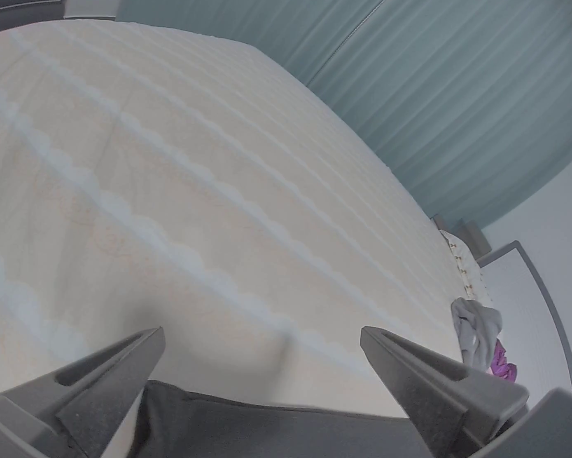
How much distance separates the camera from the point at (111,236) in centimetres? Leave out the unit.
9.8
How far does the point at (236,125) lie from the point of view of this shot in centimetres? Leave out the unit.
25.7
depth check: the point at (397,109) beyond the point at (175,174)? Yes or no?
Yes.
From the viewpoint of this shot, is the point at (296,348) under 20 centimeters away? Yes or no?
Yes.
Between the point at (386,156) and the point at (416,294), which is nearer the lens?
point at (416,294)
How far is the point at (175,174) to the point at (236,125) in centimetres? Leave out the unit.
14.1
